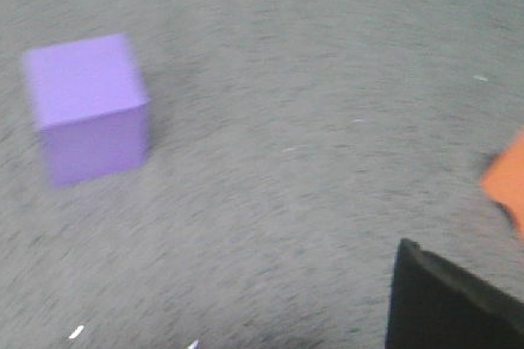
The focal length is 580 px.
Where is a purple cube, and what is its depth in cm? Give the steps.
Pixel: (86, 86)
Opposite edges: (77, 42), (104, 174)
Apparent span = √((104 − 77)² + (174 − 42)²) = 135 px
Actual span ≈ 8.4 cm
Distance = focal length × actual span ÷ apparent span = 580 × 8.4 ÷ 135 = 36.1 cm
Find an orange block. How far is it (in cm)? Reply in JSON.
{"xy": [521, 181], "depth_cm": 34.0}
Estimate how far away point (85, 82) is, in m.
0.344
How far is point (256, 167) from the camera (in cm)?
38.8
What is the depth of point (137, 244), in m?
0.352
